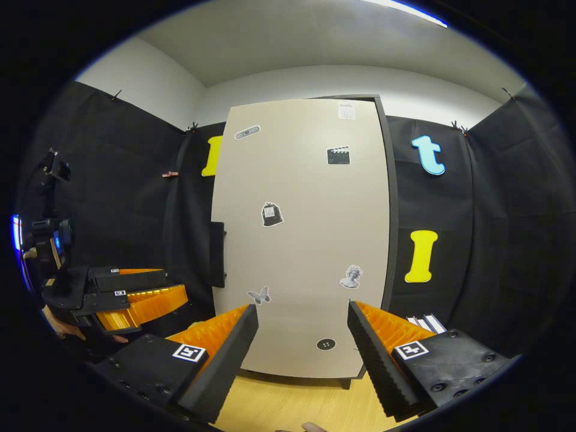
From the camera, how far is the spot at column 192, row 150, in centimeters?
It's about 118.9 centimeters away.
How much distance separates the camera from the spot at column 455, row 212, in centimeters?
It's about 91.8 centimeters away.
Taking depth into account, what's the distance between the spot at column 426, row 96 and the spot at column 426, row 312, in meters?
Estimated: 2.188 meters.
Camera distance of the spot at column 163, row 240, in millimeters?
Its depth is about 1045 millimeters.
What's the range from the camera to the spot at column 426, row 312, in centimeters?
About 84.1 centimeters.
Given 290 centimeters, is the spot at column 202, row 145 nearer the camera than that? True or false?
true
